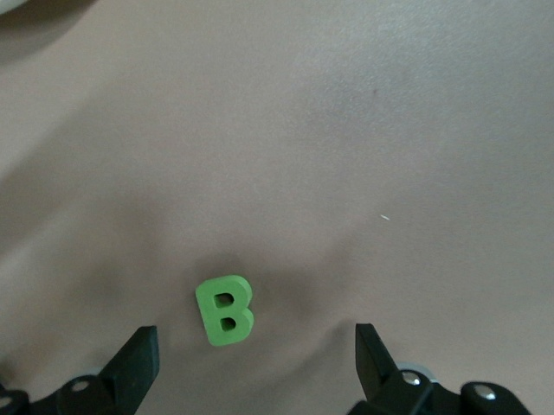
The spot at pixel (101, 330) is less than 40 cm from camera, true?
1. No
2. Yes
2.
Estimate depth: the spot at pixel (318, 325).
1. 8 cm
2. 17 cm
2.
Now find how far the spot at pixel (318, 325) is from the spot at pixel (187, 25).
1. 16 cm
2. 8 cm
1.
